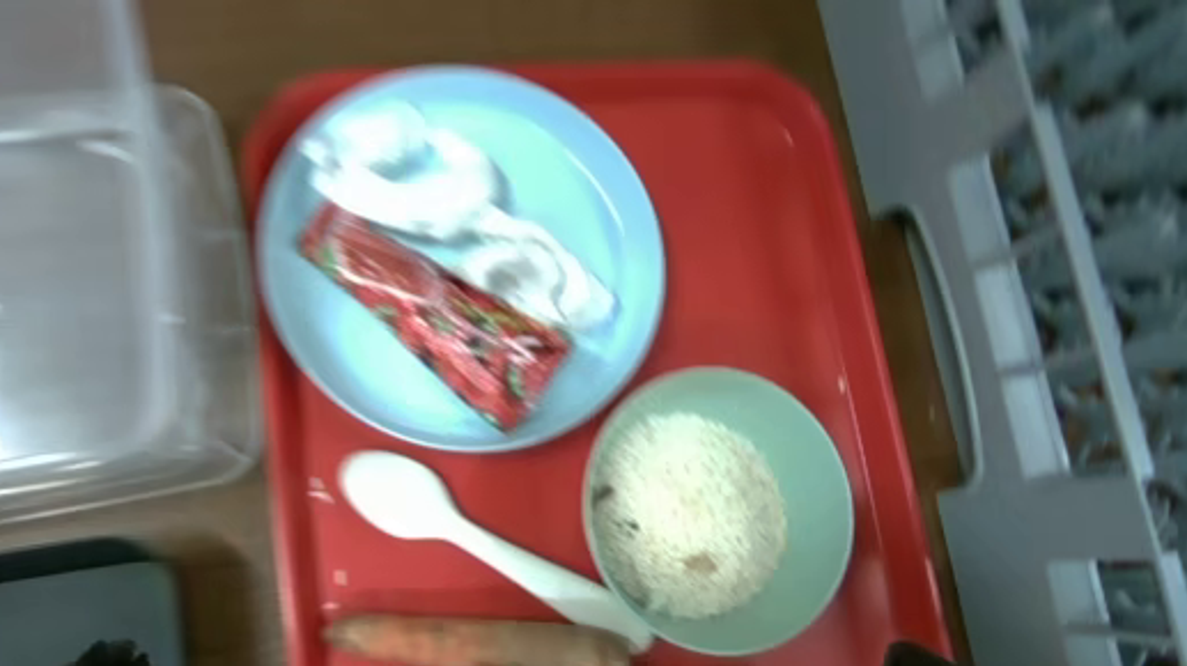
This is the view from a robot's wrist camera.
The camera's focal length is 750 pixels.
width of the plate at (575, 187) (m) = 0.184
Euclidean distance the plate at (575, 187) to the red serving tray at (717, 127) (m) = 0.092
estimated depth of the red wrapper (m) = 0.331
